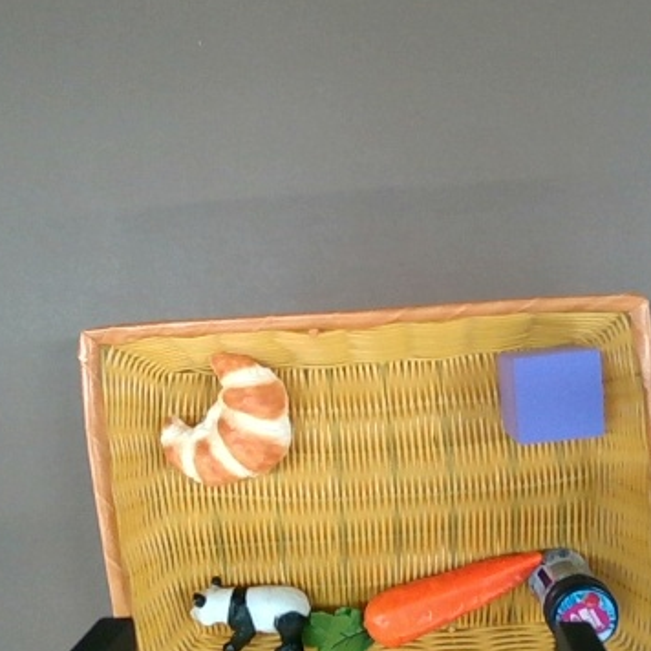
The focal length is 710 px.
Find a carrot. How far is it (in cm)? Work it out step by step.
Pixel: (448, 595)
Edge pixels: (366, 629), (544, 557)
Size in the image = sqrt((544 - 366)^2 + (629 - 557)^2) = 192 px
Actual size: about 14.5 cm
Depth = focal length * actual size / size in the image = 710 * 14.5 / 192 = 53.6 cm
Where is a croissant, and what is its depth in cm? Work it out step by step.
Pixel: (234, 423)
Edge pixels: (194, 482), (274, 373)
Size in the image = sqrt((274 - 194)^2 + (482 - 373)^2) = 135 px
Actual size: about 9.8 cm
Depth = focal length * actual size / size in the image = 710 * 9.8 / 135 = 51.5 cm
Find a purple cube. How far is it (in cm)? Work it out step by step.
Pixel: (551, 397)
Edge pixels: (499, 401), (603, 392)
Size in the image = sqrt((603 - 499)^2 + (401 - 392)^2) = 104 px
Actual size: about 7.3 cm
Depth = focal length * actual size / size in the image = 710 * 7.3 / 104 = 49.8 cm
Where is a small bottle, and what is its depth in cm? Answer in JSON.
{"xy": [582, 598], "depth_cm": 47.4}
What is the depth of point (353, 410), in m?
0.55
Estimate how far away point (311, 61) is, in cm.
53.6
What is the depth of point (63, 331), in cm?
54.9
